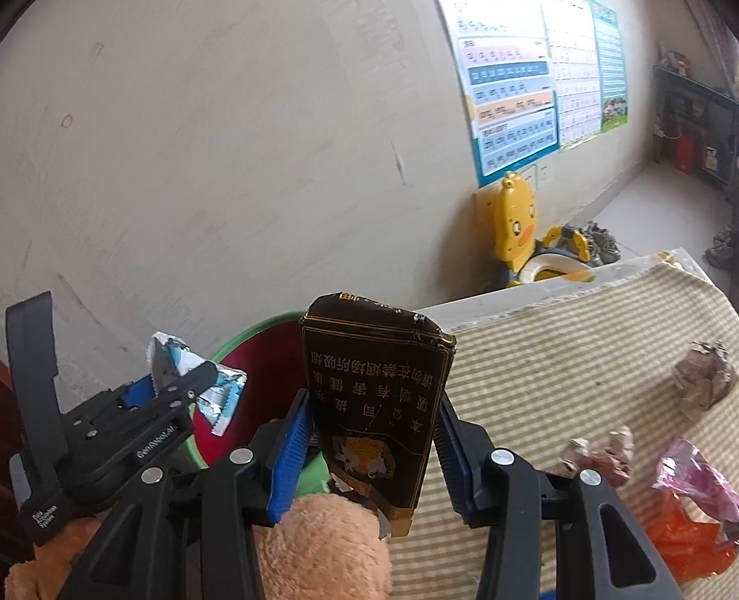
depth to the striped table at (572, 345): 27.6 cm.
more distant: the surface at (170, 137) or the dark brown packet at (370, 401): The surface at (170, 137).
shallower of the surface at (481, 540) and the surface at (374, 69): The surface at (481, 540).
